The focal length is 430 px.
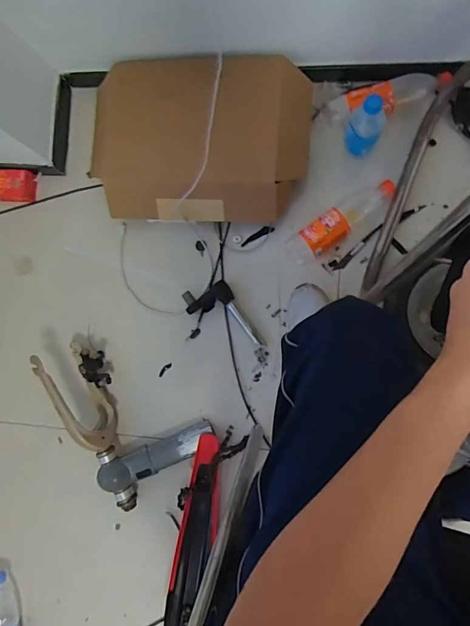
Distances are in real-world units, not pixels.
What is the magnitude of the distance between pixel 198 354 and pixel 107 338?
0.220m

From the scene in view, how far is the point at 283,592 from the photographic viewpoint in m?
0.265

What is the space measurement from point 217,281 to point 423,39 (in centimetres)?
61.6

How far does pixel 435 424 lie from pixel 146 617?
917 millimetres

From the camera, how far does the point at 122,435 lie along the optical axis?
921mm

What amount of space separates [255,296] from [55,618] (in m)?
0.804

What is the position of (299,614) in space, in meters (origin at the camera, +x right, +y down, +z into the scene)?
(0.039, 0.181, 0.256)

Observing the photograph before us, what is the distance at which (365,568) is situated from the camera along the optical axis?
271 millimetres

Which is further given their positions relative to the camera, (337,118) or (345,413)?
(337,118)

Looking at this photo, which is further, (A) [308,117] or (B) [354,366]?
(A) [308,117]

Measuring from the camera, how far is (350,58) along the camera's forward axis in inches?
34.81

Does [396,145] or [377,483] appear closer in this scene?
[377,483]

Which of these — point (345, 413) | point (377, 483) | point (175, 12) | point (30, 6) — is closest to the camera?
point (377, 483)

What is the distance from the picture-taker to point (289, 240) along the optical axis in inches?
33.94

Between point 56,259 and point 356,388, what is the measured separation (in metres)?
0.901

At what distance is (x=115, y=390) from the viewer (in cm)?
92.4

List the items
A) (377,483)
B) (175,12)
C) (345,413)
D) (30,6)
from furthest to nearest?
(175,12) → (30,6) → (345,413) → (377,483)

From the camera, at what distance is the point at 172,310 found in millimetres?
911

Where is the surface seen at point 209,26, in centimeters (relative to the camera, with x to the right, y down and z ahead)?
(-5.7, -64.2, 95.6)

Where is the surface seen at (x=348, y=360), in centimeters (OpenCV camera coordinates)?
(10.7, 4.4, 40.1)

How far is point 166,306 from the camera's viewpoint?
36.09 inches

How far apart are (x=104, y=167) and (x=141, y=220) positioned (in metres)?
0.139

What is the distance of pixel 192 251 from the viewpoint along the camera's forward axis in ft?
2.982
